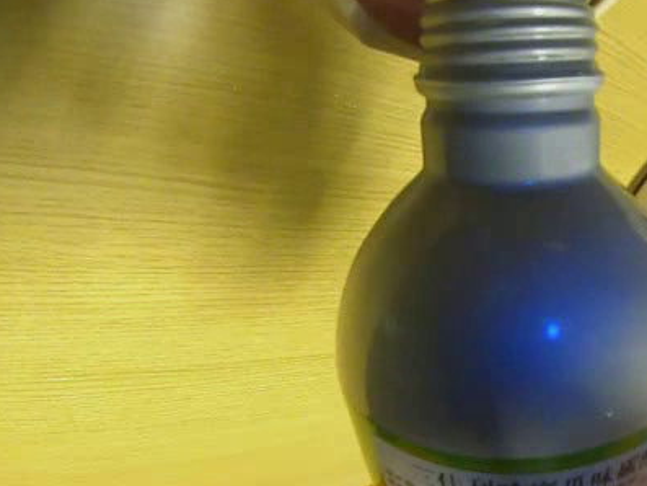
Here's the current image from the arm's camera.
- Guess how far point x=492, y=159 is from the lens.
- It's about 75 millimeters away.
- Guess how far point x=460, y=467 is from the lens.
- It's about 76 millimeters away.
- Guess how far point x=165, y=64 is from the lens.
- It's about 225 millimeters away.
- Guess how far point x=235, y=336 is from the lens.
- It's about 364 millimeters away.
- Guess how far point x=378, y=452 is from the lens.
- It's about 91 millimeters away.
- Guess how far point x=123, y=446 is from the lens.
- It's about 402 millimeters away.
